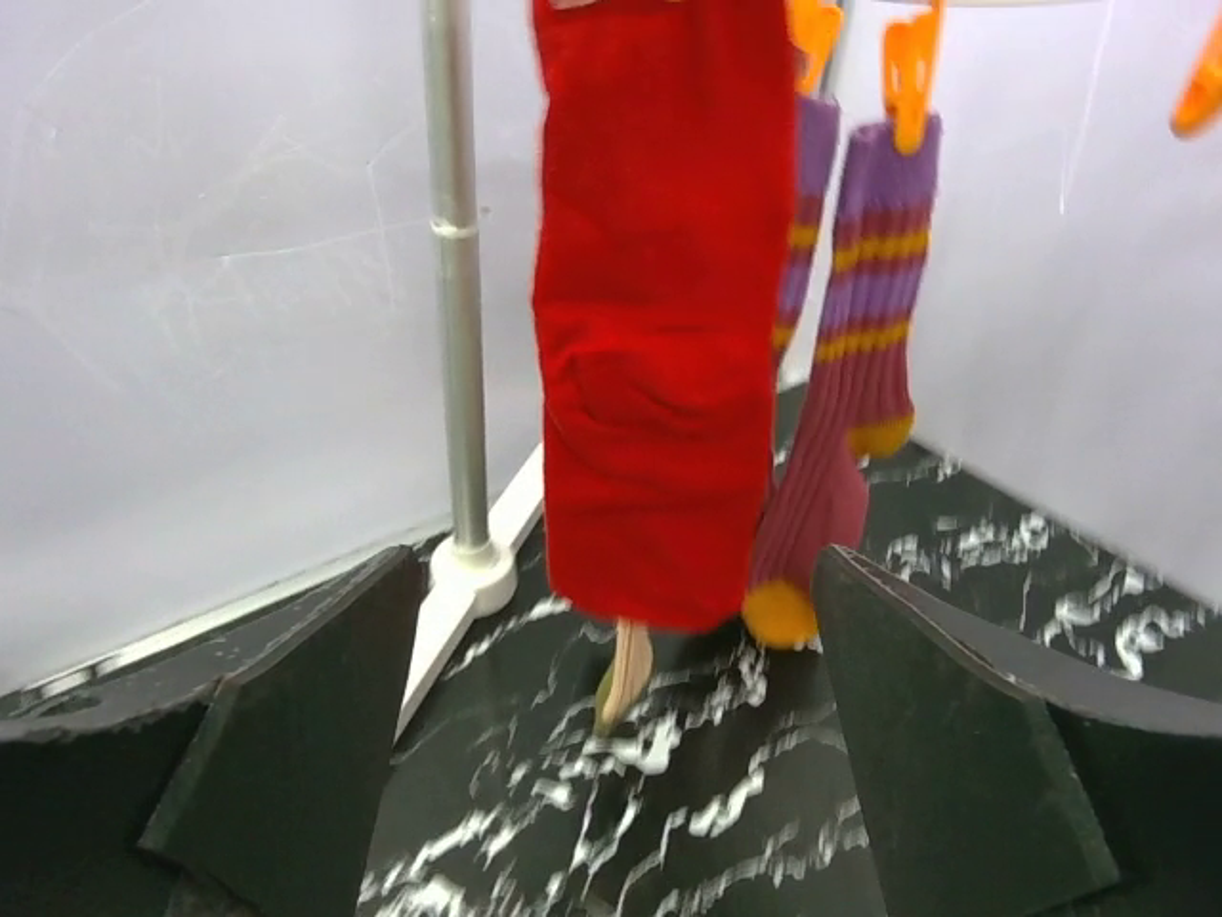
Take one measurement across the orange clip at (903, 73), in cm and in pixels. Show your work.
Actual span ≈ 2.2 cm
Edge pixels: (883, 71), (932, 78)
Apparent span = √((932 - 883)² + (78 - 71)²) = 49 px
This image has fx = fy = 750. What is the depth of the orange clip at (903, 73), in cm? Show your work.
Depth = focal length × actual span / apparent span = 750 × 2.2 / 49 = 33.7 cm
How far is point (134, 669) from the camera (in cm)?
47.3
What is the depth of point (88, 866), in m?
0.061
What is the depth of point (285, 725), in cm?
9.1
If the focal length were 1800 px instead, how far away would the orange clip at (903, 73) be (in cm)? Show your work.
Depth = focal length × actual span / apparent span = 1800 × 2.2 / 49 = 80.8 cm
